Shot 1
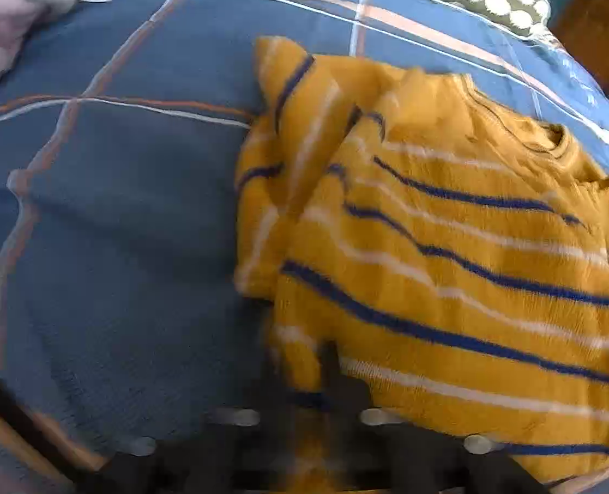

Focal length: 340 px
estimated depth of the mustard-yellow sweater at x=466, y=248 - 0.141 metres.
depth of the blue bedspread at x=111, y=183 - 0.142 metres.
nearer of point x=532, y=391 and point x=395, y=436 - Point x=395, y=436.
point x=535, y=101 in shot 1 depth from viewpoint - 0.287 metres.
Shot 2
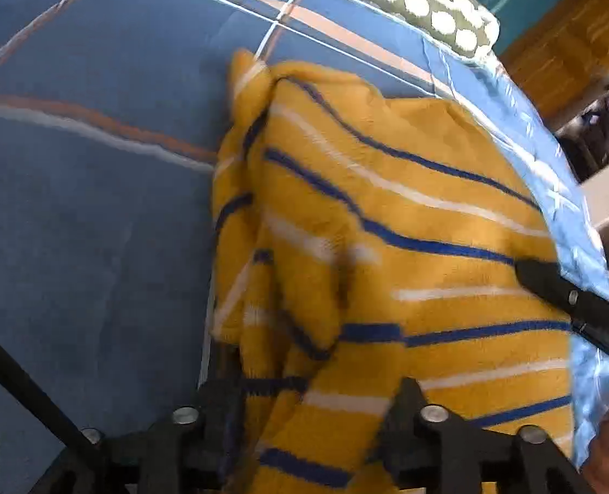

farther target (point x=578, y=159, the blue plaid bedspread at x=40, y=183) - Point x=578, y=159.
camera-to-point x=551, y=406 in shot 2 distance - 0.117 metres.
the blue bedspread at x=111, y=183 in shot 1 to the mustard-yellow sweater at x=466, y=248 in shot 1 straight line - 0.170 metres.
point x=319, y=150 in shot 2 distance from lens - 0.124 metres.
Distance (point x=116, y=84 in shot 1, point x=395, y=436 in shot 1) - 0.239 metres.
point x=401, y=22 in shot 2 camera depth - 0.391 metres.
